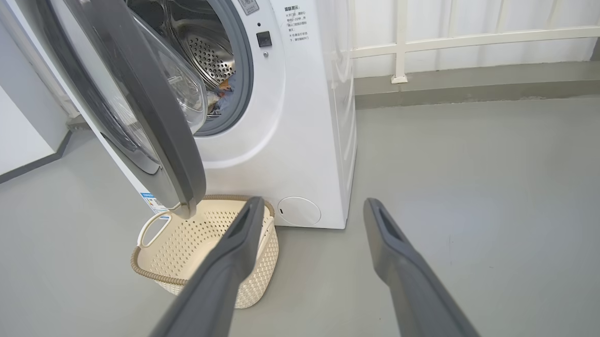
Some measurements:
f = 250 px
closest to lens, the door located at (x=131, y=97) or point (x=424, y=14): the door located at (x=131, y=97)
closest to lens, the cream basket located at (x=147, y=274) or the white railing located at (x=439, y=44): the cream basket
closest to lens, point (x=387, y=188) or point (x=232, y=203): point (x=232, y=203)
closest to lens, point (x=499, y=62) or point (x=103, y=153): point (x=499, y=62)
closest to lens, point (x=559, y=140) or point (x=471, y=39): point (x=559, y=140)
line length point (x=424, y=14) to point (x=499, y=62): 0.425 m
